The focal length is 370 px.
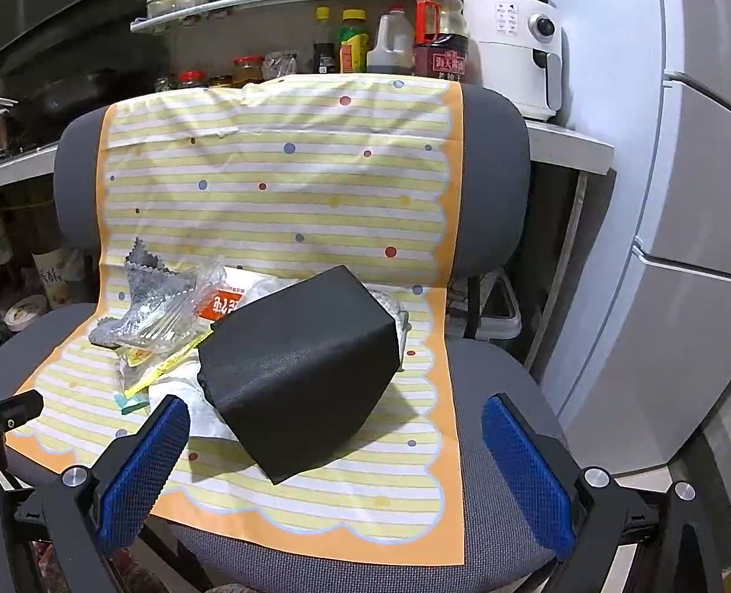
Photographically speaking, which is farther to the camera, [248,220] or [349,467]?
[248,220]

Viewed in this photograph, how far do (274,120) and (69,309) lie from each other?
0.504 metres

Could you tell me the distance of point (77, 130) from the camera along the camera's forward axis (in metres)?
0.462

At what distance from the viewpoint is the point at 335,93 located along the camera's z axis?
1.419 ft

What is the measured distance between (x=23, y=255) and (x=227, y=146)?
1.385 meters

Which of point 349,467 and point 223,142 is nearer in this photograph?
point 349,467

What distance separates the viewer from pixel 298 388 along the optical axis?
284mm

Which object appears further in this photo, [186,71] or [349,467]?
[186,71]

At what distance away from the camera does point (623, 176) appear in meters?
0.465

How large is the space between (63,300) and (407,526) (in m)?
1.354

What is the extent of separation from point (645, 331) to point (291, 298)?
0.551 metres

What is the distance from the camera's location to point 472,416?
0.380m

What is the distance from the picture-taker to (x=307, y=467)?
31.7 cm

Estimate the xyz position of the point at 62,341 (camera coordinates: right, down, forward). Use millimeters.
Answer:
(-483, 74, 439)

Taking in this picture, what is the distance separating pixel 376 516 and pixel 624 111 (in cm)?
65.8

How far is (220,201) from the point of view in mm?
464

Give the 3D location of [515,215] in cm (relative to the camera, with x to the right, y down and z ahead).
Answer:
(20.4, -10.9, 46.3)

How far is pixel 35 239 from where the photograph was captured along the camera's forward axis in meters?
1.034

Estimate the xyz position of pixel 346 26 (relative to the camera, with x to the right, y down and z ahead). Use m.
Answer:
(-0.029, -0.628, 0.688)

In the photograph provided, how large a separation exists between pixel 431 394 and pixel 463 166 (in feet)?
0.942

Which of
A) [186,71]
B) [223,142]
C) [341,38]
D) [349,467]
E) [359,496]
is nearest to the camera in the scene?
[359,496]

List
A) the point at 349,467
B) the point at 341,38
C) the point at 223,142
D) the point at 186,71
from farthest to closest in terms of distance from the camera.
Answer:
1. the point at 186,71
2. the point at 341,38
3. the point at 223,142
4. the point at 349,467

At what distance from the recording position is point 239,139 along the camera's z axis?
1.435 feet
